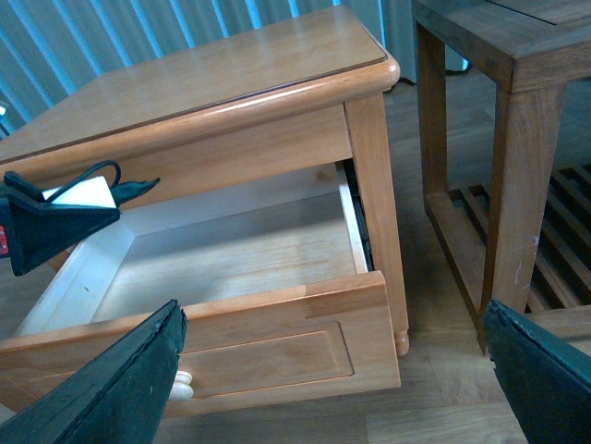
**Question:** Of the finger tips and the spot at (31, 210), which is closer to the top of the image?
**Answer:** The spot at (31, 210).

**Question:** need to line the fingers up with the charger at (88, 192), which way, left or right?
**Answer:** Left.

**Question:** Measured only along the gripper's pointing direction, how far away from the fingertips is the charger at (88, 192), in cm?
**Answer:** About 17.7 cm.

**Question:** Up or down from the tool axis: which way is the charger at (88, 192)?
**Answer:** Down.

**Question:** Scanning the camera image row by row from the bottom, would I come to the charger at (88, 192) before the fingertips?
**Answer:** No.

